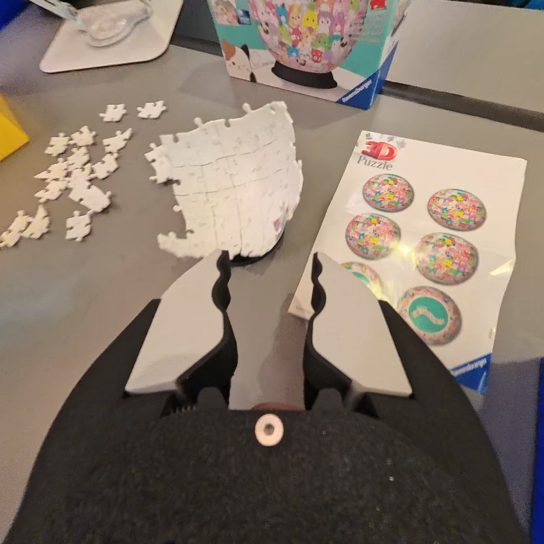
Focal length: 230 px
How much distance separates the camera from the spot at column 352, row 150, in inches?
Around 9.5 inches.
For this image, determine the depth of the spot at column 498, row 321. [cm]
Looks like 17.1 centimeters.
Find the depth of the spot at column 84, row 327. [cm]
21.9 centimeters, roughly.
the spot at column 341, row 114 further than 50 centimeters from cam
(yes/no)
no
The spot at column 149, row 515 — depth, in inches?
Somewhere near 1.5 inches.
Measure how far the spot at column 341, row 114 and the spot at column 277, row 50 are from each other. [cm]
About 9.6 centimeters.
